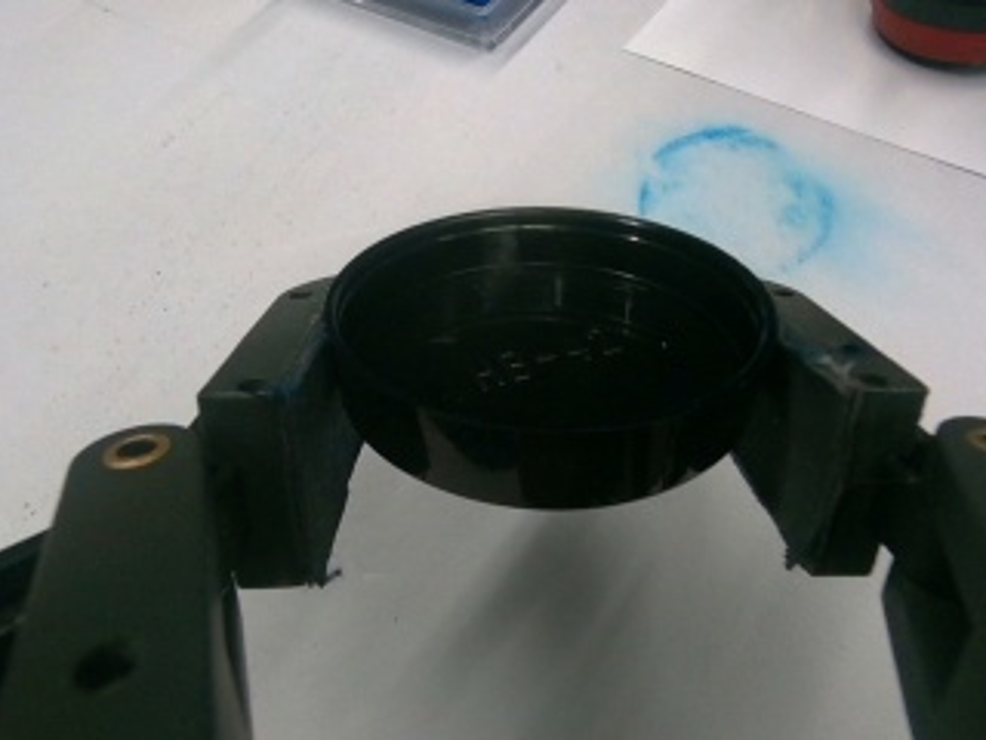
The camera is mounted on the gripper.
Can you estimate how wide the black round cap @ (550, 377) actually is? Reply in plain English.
The black round cap @ (550, 377): about 5.5 cm.

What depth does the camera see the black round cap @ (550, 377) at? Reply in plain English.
Looks like 10.0 cm.

